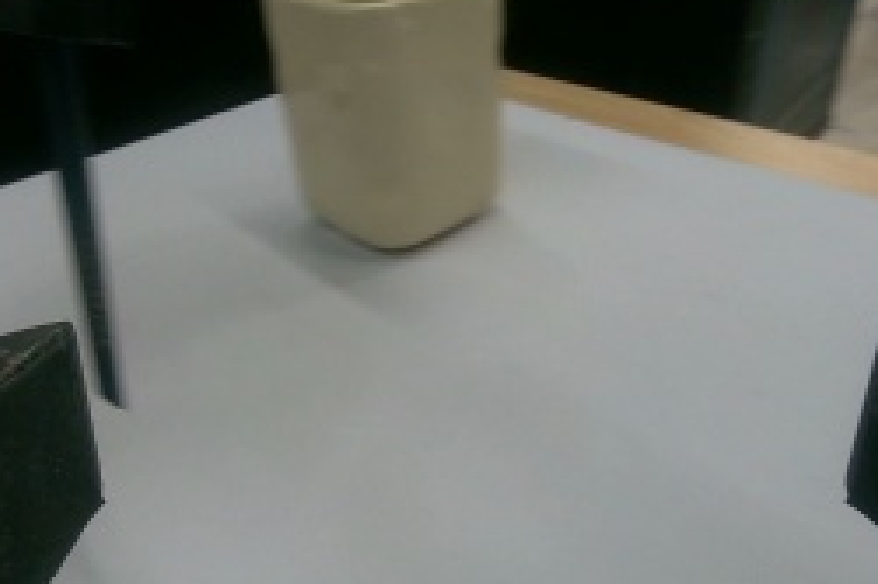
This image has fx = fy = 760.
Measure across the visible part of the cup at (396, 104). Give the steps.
True span ~ 9.4 cm
Opposite edges: (285, 104), (498, 104)
Apparent span = 498 - 285 = 213 px
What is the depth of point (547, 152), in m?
0.433
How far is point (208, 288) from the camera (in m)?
0.341
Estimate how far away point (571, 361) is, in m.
0.279
